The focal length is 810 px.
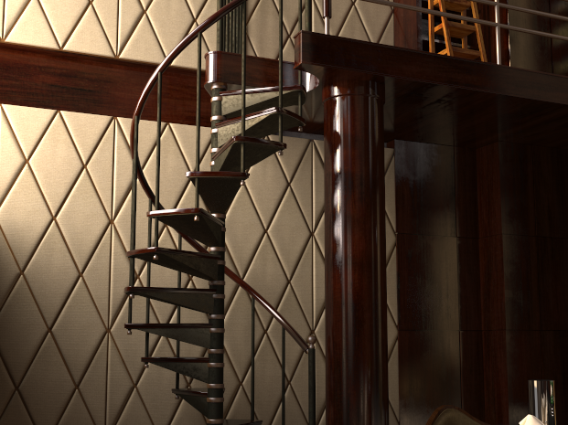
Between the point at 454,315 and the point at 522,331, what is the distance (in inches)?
17.2

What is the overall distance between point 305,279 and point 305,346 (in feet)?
2.79

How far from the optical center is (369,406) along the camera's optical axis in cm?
382

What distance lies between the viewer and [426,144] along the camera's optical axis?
5314 millimetres

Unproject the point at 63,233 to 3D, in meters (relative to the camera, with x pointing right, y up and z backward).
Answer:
(-1.16, -0.11, -4.30)

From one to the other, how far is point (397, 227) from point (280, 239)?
82cm

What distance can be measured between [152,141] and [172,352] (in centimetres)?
118

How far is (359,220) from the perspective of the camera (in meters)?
3.95

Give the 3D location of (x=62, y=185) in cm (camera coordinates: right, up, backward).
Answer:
(-118, 15, -433)

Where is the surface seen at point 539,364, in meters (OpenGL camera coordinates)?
(1.63, -0.97, -5.13)

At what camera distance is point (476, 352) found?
5.23m

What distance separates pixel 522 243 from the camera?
17.1 feet

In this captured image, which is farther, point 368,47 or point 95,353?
point 95,353

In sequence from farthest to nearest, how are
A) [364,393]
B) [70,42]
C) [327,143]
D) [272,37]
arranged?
[272,37] → [70,42] → [327,143] → [364,393]

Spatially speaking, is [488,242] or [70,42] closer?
[70,42]

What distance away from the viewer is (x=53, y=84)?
4.49m

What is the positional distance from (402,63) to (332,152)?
565mm

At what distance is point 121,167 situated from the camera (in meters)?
4.47

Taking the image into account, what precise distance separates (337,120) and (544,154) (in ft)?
6.49

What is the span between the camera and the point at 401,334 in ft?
16.5

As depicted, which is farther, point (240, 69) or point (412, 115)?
point (412, 115)

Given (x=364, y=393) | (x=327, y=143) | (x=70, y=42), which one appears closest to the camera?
(x=364, y=393)

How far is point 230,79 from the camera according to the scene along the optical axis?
413cm
